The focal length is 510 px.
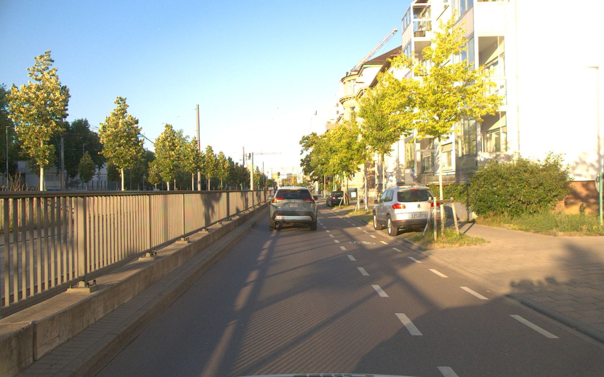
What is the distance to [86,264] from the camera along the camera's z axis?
533 centimetres

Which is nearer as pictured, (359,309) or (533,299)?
(359,309)

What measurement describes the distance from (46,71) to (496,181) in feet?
56.8

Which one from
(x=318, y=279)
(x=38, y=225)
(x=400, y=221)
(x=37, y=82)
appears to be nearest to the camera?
(x=38, y=225)

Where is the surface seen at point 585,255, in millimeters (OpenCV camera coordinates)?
(5776, 1377, 10523)

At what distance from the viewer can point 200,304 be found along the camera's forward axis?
683cm

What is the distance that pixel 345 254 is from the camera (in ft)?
40.6

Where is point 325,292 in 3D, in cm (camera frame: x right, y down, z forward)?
(28, 154, 770)

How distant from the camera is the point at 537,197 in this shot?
17551 millimetres

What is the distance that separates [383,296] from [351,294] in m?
0.48

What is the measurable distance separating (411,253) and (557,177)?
7471mm

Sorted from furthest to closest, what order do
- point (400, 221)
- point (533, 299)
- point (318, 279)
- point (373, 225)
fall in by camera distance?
point (373, 225)
point (400, 221)
point (318, 279)
point (533, 299)

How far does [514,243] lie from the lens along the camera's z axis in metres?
13.1

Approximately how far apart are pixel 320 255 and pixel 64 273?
779 cm

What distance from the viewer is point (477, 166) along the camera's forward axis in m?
19.7

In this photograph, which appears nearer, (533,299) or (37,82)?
(533,299)

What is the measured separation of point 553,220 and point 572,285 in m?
8.19

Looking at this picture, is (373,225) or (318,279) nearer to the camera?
(318,279)

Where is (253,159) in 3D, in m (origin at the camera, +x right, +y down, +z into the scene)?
(-3.00, -1.41, 28.70)

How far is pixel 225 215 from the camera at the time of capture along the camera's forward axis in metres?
16.5

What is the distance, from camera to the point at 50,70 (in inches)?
750

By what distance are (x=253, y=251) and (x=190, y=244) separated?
2.92m

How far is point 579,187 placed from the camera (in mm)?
20504
